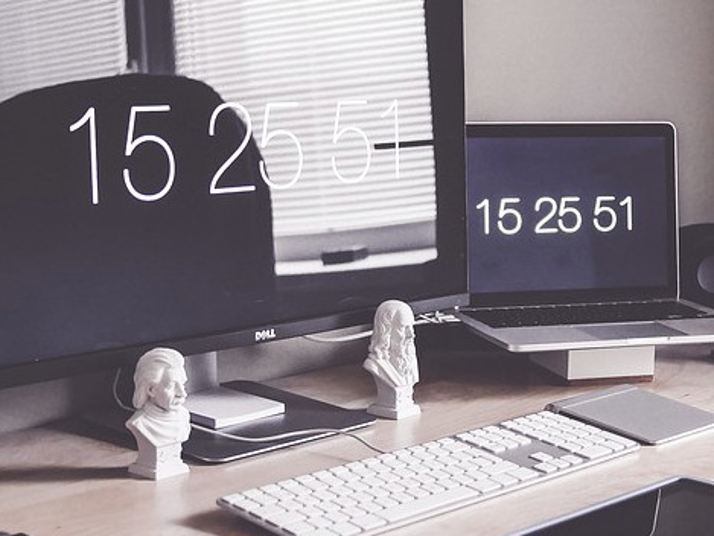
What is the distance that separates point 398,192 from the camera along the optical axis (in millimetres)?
1668

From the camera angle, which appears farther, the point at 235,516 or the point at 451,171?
the point at 451,171

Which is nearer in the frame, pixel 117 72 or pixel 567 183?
pixel 117 72

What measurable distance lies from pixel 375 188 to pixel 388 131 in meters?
0.08

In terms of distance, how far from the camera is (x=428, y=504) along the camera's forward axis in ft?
4.04

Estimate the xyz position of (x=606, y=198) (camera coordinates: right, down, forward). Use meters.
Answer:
(0.39, -0.11, 1.97)

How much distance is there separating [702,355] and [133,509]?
1.03 meters

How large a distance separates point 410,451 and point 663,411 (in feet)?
1.26

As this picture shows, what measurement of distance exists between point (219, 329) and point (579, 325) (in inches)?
23.4

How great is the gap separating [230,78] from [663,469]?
2.17 ft

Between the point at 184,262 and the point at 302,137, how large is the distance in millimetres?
235

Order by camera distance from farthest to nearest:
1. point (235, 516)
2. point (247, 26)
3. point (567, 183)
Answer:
point (567, 183) > point (247, 26) > point (235, 516)

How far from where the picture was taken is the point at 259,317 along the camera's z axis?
153 centimetres

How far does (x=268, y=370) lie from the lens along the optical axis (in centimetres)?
179

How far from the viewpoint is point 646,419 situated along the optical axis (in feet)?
5.10

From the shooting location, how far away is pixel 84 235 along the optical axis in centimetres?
135

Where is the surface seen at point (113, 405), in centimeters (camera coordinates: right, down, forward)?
(-30, 17, 158)

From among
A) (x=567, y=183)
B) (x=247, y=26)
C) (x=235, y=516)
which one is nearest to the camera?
(x=235, y=516)

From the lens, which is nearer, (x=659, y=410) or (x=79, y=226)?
(x=79, y=226)

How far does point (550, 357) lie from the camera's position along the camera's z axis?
5.80 ft

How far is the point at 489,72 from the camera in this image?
1991mm

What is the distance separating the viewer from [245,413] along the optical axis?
4.97 ft

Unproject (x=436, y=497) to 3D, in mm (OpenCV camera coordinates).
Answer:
(78, 226, 1250)
